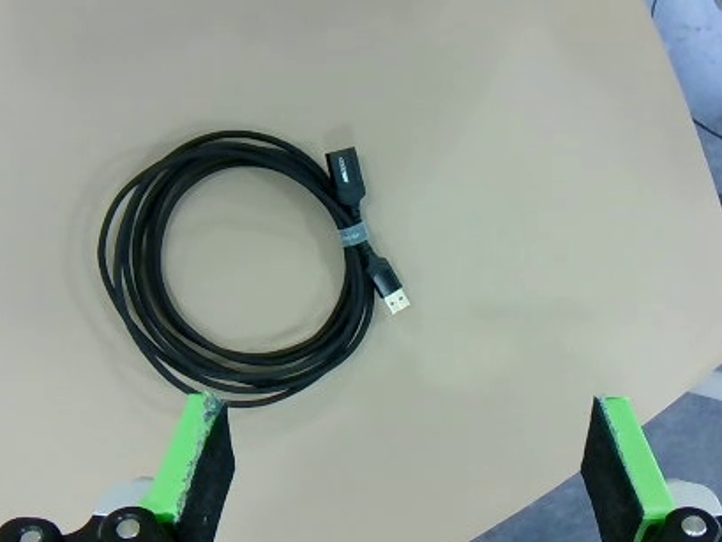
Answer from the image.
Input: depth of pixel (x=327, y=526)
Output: 0.391 m
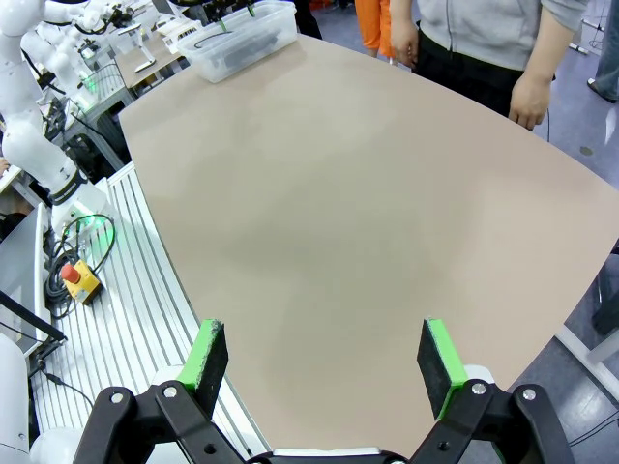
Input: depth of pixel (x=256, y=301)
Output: 0.450 m
